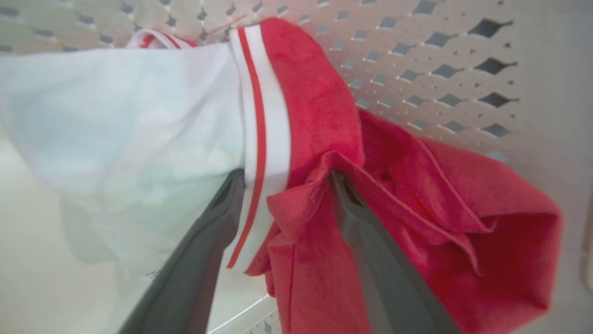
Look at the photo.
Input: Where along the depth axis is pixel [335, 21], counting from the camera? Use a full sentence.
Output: The range from the camera to pixel [335, 21] is 3.6 inches.
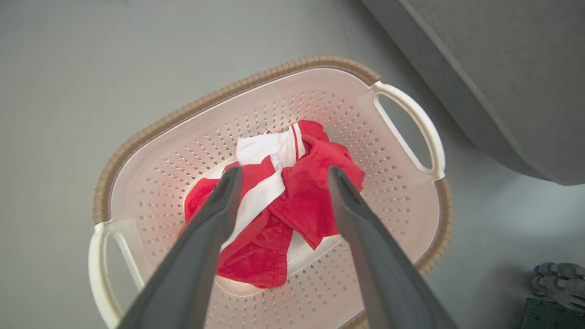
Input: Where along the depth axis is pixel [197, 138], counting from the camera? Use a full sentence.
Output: The range from the camera to pixel [197, 138] is 9.6 inches.
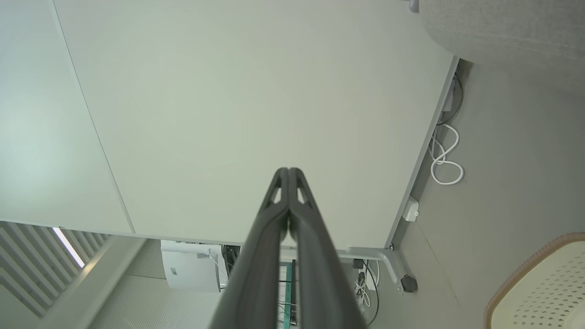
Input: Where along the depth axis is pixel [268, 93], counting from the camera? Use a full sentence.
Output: The range from the camera to pixel [268, 93] is 26.8 inches.
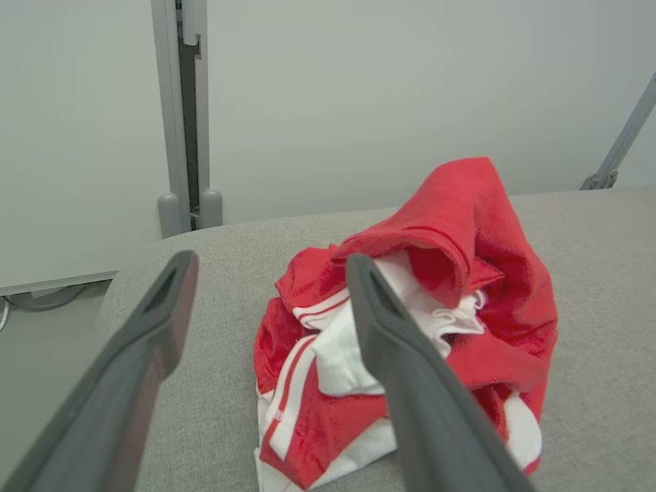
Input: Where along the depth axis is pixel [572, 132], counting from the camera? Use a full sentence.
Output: The range from the camera to pixel [572, 132] is 37.5 inches.
